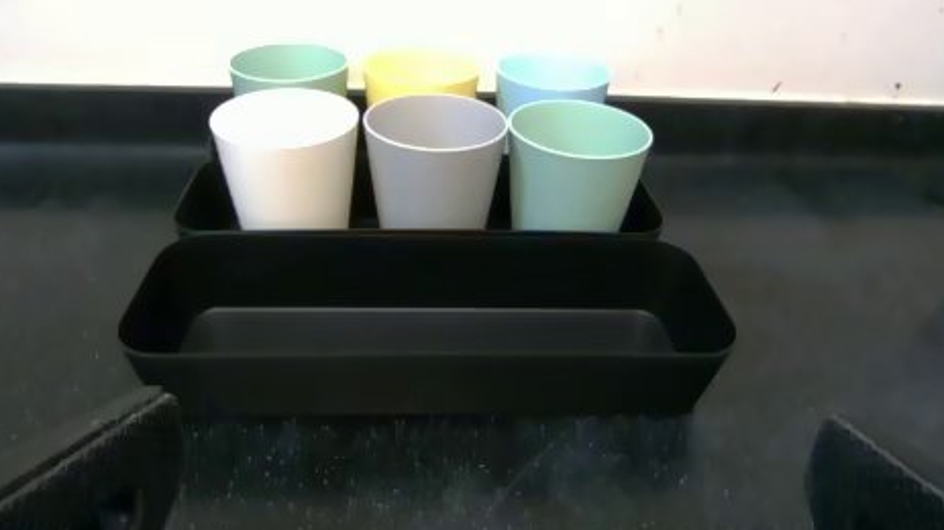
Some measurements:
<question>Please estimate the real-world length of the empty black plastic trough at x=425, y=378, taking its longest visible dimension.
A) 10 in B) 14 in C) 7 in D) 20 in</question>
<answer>A) 10 in</answer>
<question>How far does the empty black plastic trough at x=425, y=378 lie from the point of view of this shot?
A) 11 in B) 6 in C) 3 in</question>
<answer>A) 11 in</answer>
